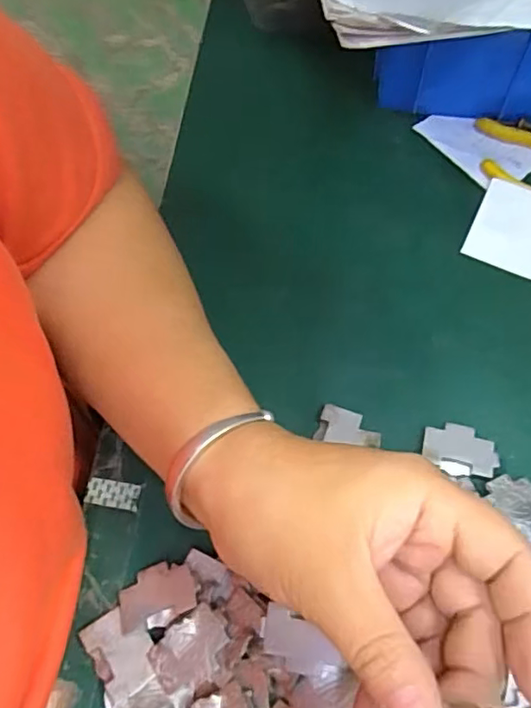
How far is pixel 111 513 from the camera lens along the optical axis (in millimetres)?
289

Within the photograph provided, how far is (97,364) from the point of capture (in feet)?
0.851

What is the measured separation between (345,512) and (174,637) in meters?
0.121

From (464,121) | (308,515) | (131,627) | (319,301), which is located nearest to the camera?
(308,515)

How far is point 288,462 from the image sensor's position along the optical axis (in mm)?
195

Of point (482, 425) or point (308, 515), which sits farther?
point (482, 425)

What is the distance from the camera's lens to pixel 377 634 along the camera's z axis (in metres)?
0.171

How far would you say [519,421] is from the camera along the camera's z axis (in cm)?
29.4

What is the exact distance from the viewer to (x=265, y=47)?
40.0 centimetres

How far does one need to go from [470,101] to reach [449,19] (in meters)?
0.086

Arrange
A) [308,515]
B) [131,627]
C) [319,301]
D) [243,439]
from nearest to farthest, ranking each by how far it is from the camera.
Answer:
1. [308,515]
2. [243,439]
3. [131,627]
4. [319,301]

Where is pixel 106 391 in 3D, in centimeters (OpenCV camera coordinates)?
(-7.1, 1.7, 26.1)

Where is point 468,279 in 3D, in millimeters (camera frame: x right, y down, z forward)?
(117, -43, 325)

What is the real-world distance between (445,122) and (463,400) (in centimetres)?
19.0

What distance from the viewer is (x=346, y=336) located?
1.044 feet

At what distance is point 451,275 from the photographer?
0.326 m

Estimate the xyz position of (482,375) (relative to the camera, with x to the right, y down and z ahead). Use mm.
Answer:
(116, 11, 303)

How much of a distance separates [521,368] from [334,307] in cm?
10.6

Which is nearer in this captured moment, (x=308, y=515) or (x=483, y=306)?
(x=308, y=515)

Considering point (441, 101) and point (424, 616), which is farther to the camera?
point (441, 101)

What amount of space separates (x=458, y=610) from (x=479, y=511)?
1.35 inches

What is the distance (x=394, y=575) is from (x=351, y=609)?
1.34 inches

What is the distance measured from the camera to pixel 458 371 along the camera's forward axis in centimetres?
30.3
